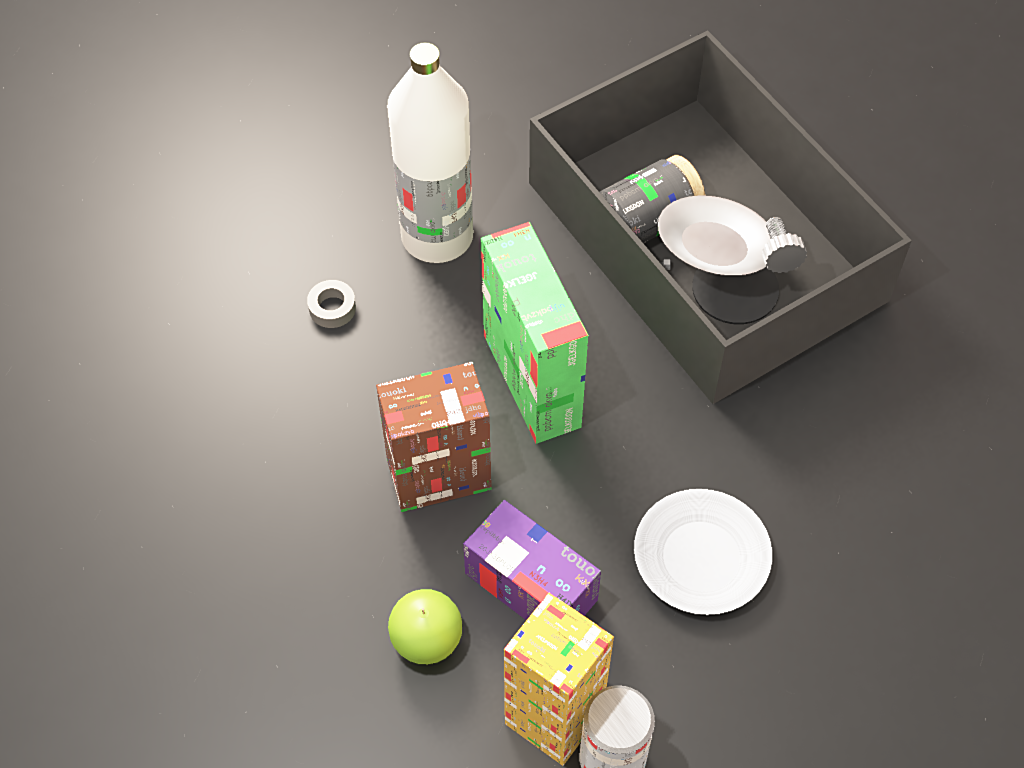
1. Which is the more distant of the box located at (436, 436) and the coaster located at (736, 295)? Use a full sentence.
Of the box located at (436, 436) and the coaster located at (736, 295), the more distant from the viewpoint is the coaster.
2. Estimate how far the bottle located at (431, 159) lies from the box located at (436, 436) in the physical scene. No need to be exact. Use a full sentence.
Going straight from the box located at (436, 436) to the bottle located at (431, 159) covers 1 foot.
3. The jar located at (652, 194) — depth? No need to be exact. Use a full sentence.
The depth of the jar located at (652, 194) is 6 feet.
